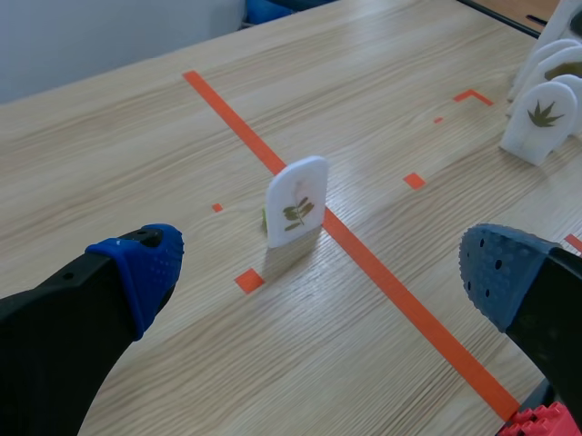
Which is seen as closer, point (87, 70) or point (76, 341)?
point (76, 341)

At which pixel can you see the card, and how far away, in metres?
[297,201], 0.305 metres

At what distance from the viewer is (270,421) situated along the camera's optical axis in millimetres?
259

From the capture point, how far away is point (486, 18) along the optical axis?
0.63m

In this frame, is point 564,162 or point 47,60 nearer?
point 564,162

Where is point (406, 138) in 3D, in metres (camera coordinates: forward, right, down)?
(0.440, 0.139, -0.107)

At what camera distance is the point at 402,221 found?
0.37 meters

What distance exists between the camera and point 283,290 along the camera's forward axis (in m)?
0.32

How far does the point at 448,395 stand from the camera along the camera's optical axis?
0.897ft

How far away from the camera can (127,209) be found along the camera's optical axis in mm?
362

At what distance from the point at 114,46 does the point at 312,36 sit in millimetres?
898

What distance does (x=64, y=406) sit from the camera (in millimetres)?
71

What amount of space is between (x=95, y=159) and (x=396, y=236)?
0.34m

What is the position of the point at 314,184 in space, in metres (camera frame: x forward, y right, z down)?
(0.302, 0.017, -0.034)

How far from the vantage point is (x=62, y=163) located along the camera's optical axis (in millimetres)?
395

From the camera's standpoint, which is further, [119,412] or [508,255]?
[119,412]

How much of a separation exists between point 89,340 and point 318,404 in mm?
226

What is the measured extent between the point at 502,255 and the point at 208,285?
26.4 centimetres
